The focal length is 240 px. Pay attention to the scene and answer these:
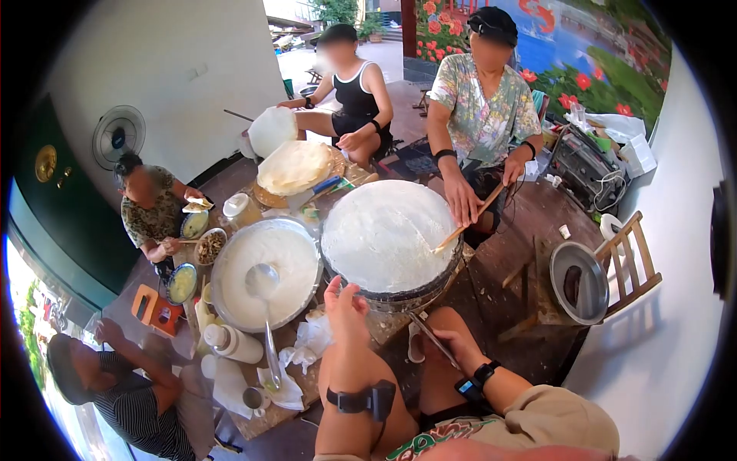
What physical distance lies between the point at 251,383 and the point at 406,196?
28.66 inches

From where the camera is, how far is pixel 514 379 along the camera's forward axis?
1.160ft

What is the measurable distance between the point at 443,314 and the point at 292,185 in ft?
2.418

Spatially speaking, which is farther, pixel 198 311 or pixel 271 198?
pixel 271 198

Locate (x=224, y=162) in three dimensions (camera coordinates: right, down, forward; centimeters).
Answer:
(-152.3, -80.2, 201.3)

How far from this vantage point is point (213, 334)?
1.403 ft

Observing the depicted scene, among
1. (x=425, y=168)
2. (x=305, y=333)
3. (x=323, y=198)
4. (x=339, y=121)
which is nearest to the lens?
(x=305, y=333)

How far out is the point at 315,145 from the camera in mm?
1024

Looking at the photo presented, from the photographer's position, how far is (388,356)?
0.970m

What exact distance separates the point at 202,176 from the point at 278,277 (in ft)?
7.173

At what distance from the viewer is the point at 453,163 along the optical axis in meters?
0.646

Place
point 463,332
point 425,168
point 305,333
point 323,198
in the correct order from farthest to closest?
point 425,168
point 323,198
point 305,333
point 463,332

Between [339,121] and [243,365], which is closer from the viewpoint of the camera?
[243,365]

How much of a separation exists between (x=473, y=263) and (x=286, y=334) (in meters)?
1.010

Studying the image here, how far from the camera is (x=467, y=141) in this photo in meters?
0.793

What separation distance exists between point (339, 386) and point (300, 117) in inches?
63.01

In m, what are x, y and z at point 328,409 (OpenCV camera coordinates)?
(-0.067, 0.268, 0.299)

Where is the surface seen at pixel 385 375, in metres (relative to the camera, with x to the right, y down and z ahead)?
(0.027, 0.252, 0.387)

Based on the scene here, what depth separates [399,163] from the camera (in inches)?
39.17

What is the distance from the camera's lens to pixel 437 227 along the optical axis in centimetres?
60.0

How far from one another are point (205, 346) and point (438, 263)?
71.6 centimetres

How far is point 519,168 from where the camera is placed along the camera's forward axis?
60.9 cm

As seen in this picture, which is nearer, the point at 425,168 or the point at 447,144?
the point at 447,144
